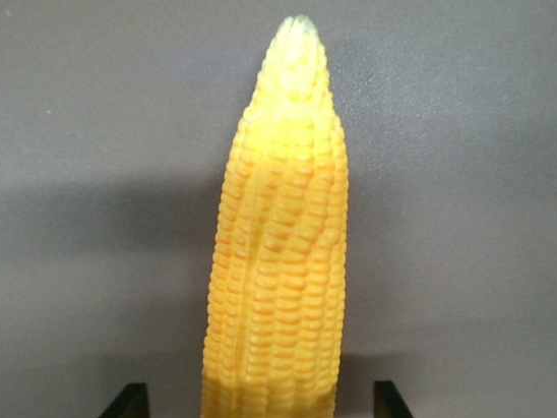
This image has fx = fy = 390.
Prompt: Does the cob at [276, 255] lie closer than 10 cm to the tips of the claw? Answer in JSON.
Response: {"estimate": true}

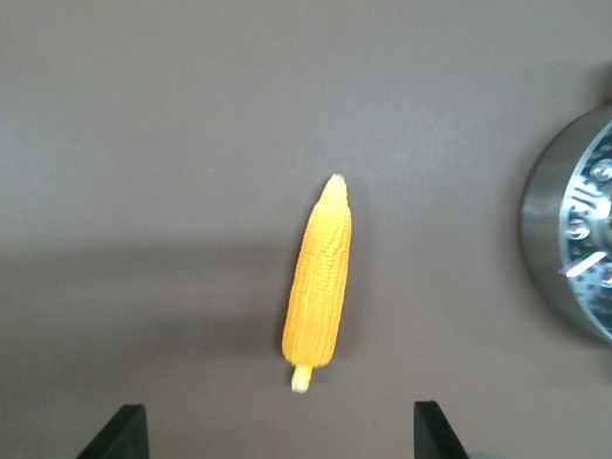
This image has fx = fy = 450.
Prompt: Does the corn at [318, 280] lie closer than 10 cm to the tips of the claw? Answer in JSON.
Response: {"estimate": false}

